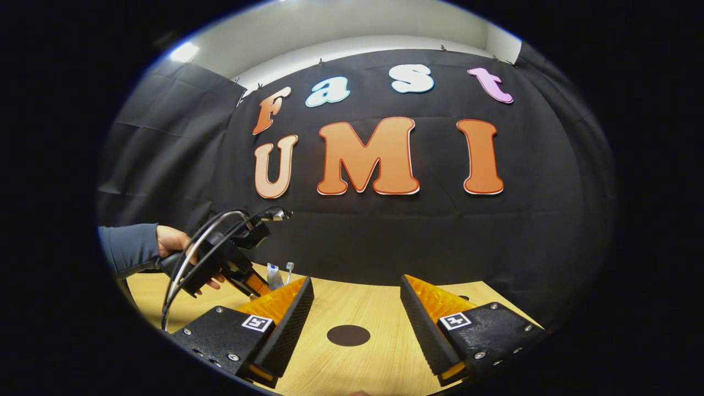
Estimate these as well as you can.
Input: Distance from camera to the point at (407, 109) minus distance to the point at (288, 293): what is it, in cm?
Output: 42.5 centimeters
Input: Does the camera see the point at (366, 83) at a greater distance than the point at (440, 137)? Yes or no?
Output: Yes
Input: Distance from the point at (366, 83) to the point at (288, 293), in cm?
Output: 84.0 centimeters
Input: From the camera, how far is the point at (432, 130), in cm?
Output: 50.5 centimeters
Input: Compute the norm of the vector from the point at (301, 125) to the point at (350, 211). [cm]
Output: 48.3 centimeters
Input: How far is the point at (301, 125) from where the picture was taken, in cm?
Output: 68.9 centimeters
